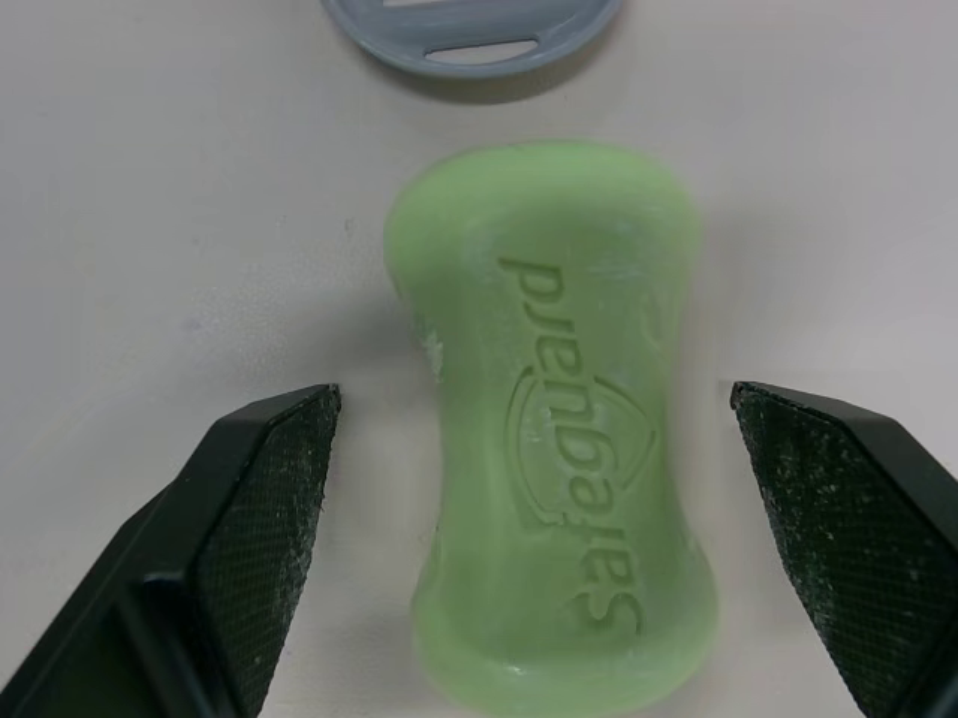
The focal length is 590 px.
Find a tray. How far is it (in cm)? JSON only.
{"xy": [472, 32], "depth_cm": 9.7}
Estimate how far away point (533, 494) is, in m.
0.081
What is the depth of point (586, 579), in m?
0.080
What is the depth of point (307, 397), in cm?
8.8
